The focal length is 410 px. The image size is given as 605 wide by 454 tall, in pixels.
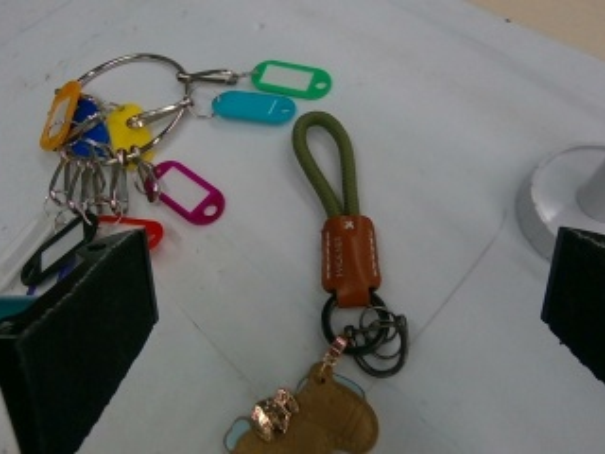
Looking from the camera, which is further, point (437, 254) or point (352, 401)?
point (437, 254)

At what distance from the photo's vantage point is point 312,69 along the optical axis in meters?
0.237

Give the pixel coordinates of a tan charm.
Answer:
(311, 426)

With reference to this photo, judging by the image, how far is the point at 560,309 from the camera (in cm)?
8.8

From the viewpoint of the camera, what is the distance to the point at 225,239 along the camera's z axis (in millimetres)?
197

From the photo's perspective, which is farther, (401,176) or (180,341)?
(401,176)

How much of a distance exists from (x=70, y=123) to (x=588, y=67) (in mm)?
282

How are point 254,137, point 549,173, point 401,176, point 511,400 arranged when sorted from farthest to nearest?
point 254,137 > point 401,176 > point 549,173 > point 511,400

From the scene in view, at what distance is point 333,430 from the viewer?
0.152m

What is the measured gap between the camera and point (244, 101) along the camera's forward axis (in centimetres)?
22.8

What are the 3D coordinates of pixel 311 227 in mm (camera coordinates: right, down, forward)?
(4, 0, 194)

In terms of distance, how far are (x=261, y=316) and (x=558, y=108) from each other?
0.591 ft

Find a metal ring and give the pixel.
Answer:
[188, 89]

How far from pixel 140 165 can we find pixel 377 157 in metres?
0.122

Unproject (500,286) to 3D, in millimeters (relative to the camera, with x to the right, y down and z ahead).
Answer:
(82, 25, 171)

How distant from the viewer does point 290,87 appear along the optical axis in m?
0.233

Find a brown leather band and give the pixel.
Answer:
(348, 250)

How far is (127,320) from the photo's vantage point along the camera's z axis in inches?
3.12

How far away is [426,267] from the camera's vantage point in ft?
0.585

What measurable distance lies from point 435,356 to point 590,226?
3.21 inches
